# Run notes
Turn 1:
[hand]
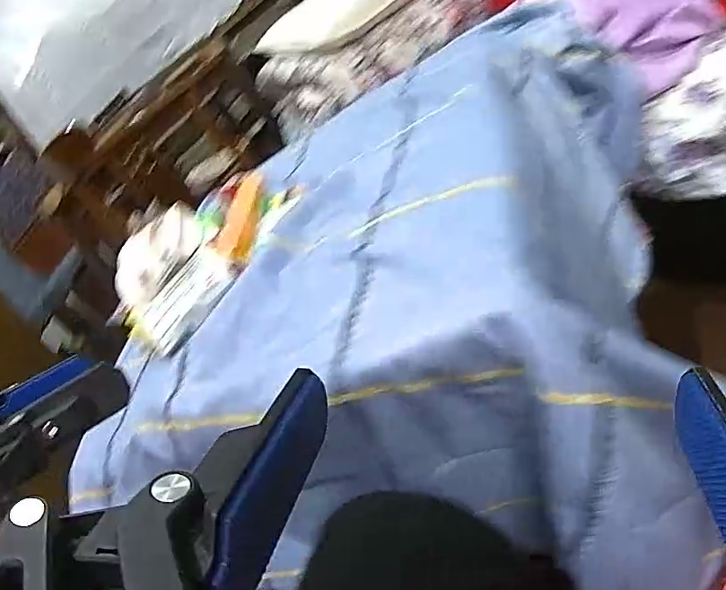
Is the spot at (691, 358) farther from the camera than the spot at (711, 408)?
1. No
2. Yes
2
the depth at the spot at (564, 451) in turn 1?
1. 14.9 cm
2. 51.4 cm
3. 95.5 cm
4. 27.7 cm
4
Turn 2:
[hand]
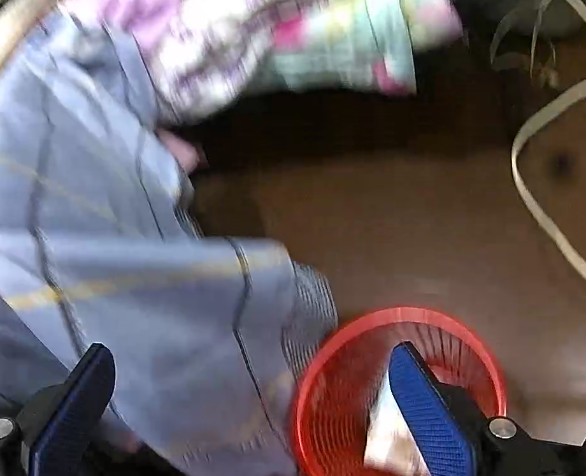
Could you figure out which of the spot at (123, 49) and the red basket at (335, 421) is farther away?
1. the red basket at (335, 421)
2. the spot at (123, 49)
2
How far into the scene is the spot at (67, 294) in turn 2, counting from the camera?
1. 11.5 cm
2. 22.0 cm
2
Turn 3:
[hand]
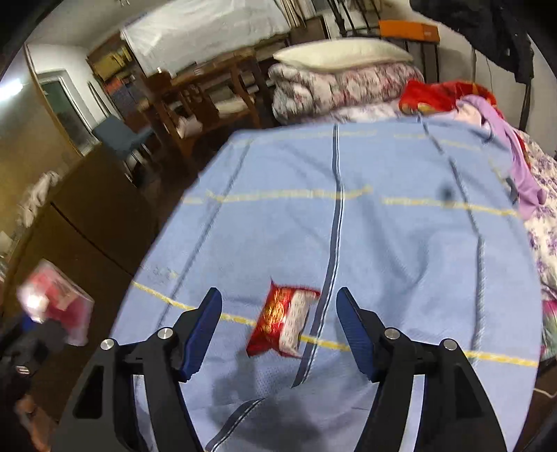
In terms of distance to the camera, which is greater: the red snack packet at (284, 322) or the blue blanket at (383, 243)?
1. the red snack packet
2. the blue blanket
2
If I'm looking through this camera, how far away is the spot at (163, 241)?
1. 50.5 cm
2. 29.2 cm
2
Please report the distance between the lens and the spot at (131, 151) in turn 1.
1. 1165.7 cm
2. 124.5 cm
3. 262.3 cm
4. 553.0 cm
2
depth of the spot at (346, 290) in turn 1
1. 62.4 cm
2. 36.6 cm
2
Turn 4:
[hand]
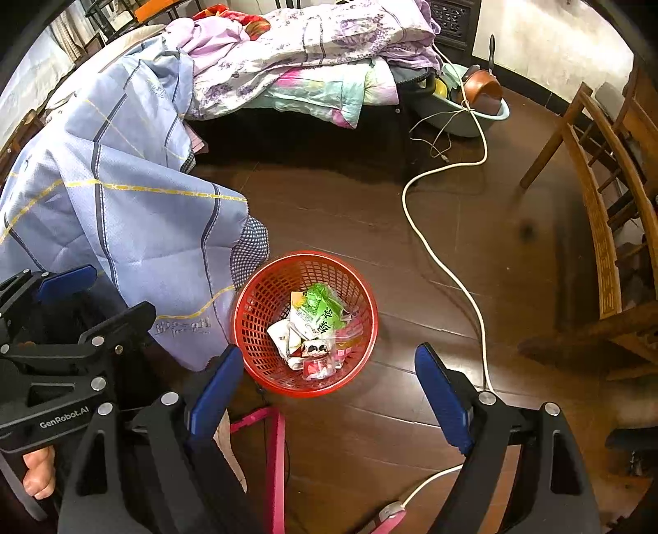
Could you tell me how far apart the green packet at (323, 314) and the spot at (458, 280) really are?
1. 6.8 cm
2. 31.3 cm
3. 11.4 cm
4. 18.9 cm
2
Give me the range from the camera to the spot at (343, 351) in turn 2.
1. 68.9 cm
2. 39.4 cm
2
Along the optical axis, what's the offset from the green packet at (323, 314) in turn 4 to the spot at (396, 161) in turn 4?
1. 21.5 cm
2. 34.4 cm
1
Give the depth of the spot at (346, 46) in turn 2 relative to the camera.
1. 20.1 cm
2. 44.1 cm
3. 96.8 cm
2
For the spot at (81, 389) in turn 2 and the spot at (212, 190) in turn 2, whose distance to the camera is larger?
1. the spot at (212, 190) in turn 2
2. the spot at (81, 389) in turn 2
1
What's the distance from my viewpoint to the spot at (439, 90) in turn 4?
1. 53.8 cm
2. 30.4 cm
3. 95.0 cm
1
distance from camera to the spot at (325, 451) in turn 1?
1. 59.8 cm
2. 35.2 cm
2
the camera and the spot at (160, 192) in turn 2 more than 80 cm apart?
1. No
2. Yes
1
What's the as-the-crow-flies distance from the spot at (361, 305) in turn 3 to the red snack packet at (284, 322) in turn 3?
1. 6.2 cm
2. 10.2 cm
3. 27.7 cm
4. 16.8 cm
1
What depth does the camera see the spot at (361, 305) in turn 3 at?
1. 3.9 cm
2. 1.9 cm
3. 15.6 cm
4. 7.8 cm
3
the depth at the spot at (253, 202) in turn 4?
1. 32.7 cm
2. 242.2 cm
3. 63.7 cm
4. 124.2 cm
3
